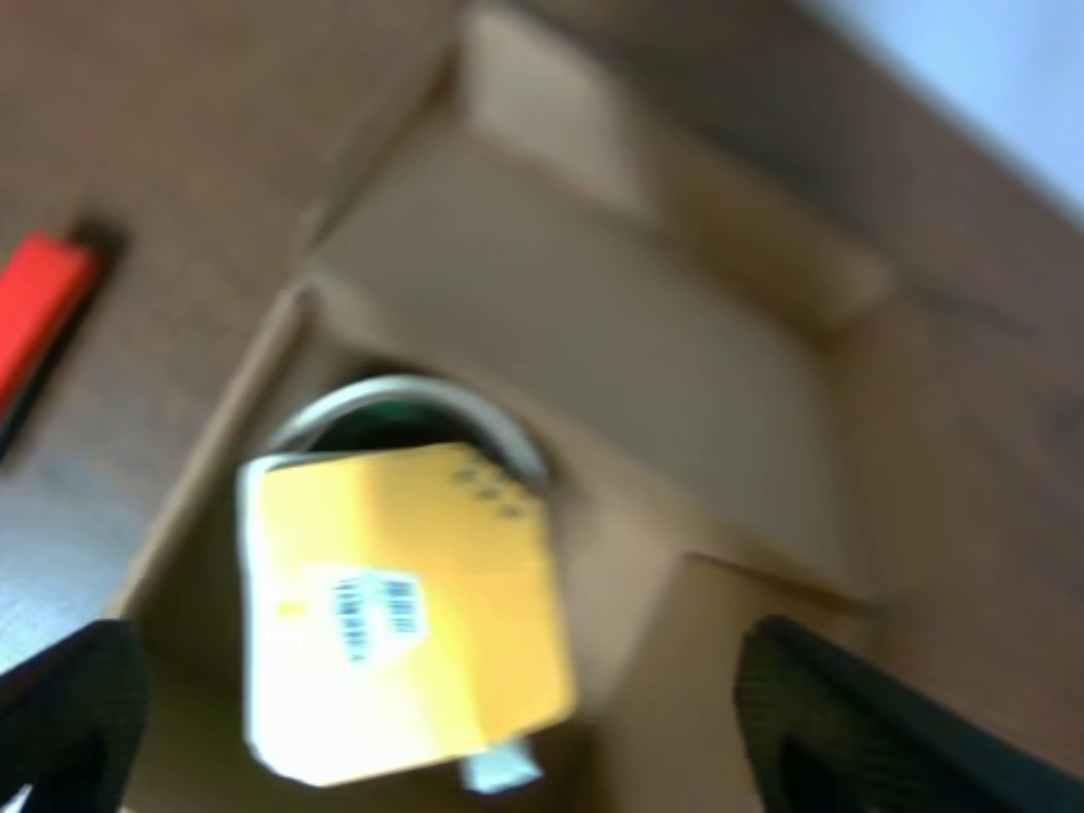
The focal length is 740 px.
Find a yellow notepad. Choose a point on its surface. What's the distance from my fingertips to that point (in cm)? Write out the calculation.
Where the fingertips would meet: pixel (436, 672), depth ≈ 9.5 cm
Yellow notepad: pixel (407, 640), depth ≈ 19.1 cm
Ahead = object depth − fingertip depth = 19.1 − 9.5 = 9.6 cm
Right of the fingertips ≈ -0.8 cm
Down from the fingertips ≈ 2.7 cm
Straight-line distance = √(ahead² + right² + down²) = √(9.6² + (-0.8)² + 2.7²) = 10.0 cm
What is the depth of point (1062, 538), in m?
0.353
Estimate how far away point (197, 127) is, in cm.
28.1
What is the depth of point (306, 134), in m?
0.288
